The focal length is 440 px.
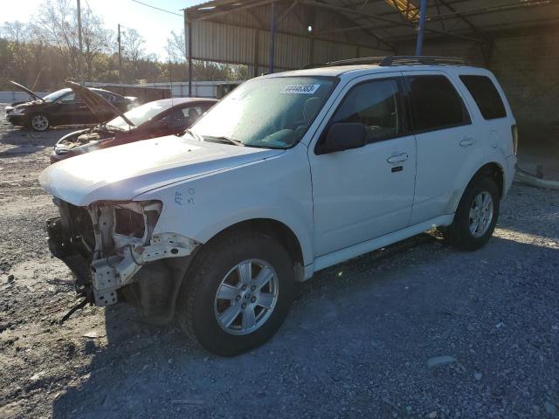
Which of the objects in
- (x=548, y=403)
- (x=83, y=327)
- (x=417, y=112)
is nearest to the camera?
(x=548, y=403)

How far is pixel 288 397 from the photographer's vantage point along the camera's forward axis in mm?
2664

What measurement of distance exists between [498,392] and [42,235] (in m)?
5.06

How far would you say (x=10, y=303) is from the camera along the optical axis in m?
3.74

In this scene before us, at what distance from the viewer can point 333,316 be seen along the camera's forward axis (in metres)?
3.60

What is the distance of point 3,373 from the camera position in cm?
288

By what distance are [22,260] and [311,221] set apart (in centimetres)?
324

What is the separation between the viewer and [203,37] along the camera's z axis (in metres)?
15.0

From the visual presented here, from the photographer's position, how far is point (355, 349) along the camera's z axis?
10.3ft

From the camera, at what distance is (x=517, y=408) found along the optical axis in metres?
2.56

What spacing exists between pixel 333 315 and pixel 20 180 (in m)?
7.55

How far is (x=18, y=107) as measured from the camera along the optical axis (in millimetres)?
15438

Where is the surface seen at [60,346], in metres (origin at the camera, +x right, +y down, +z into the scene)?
(-1.57, 0.99, 3.17)

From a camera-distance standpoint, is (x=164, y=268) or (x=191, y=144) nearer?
(x=164, y=268)

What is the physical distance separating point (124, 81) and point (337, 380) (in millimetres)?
68661

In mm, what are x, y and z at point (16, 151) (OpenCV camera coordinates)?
(-7273, -1604, 12148)

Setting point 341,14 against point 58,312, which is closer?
point 58,312

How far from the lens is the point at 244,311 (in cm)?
304

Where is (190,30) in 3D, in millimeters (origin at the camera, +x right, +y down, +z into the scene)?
(-2903, -5850, 14406)

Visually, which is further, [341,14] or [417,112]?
[341,14]

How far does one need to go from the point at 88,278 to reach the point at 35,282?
5.42 feet

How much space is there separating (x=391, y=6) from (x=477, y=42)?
17.5ft

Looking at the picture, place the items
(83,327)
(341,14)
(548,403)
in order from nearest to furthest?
1. (548,403)
2. (83,327)
3. (341,14)
